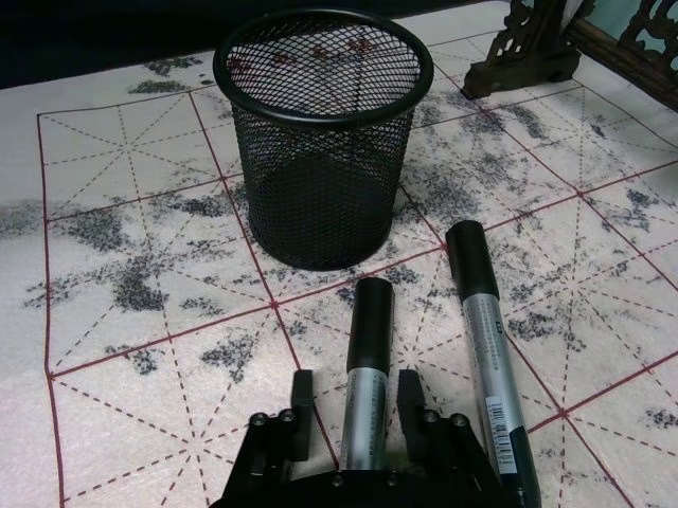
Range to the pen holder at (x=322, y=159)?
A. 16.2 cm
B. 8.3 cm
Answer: A
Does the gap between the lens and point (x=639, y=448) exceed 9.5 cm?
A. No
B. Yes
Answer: B
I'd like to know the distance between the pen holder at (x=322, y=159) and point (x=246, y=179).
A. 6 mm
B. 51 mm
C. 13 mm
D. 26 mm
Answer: B
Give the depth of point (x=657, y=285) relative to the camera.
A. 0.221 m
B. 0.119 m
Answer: A
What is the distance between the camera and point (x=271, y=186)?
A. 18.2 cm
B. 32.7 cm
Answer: A
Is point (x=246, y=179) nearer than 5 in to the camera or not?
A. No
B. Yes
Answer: A
